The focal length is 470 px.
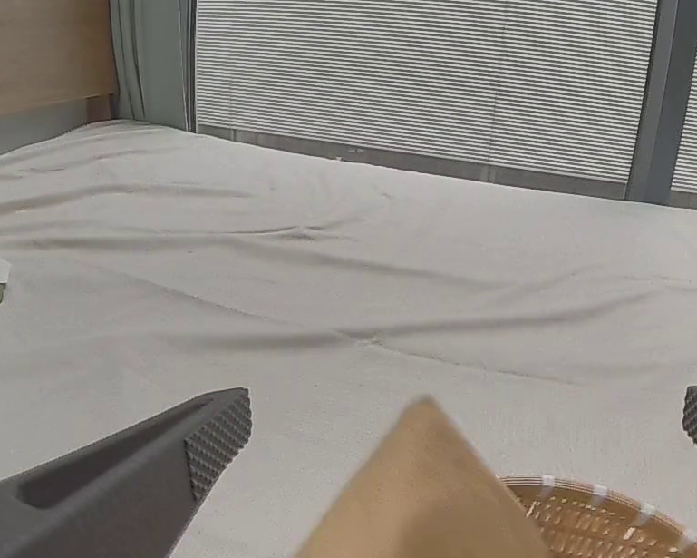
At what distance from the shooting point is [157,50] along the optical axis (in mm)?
1270

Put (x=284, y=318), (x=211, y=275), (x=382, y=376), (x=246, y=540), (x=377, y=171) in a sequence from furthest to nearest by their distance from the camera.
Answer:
1. (x=377, y=171)
2. (x=211, y=275)
3. (x=284, y=318)
4. (x=382, y=376)
5. (x=246, y=540)

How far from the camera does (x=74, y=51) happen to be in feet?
4.00

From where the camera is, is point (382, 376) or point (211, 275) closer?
point (382, 376)

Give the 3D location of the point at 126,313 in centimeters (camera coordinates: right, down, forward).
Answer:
(-27.3, 5.0, 58.5)

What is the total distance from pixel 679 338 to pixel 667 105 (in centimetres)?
65.4

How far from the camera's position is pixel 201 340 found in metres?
0.55

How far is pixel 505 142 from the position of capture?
3.716 feet

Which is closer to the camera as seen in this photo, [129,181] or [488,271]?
[488,271]

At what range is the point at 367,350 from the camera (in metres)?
0.54

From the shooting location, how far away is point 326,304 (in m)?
0.61

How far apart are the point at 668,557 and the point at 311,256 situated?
1.919 ft

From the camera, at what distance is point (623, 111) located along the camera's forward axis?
987 mm

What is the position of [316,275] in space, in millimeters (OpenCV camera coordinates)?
(-45, -4, 677)

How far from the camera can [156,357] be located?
0.52m

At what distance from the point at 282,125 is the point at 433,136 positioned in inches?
17.88

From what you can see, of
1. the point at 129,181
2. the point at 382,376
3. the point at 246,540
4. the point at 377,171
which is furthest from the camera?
the point at 377,171

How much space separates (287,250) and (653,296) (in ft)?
1.82

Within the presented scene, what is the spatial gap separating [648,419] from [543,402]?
10.9cm

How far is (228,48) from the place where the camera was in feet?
4.29

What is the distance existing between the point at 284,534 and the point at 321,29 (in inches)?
47.00

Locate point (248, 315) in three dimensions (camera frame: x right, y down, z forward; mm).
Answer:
(-120, 45, 587)

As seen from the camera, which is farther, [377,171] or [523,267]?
[377,171]
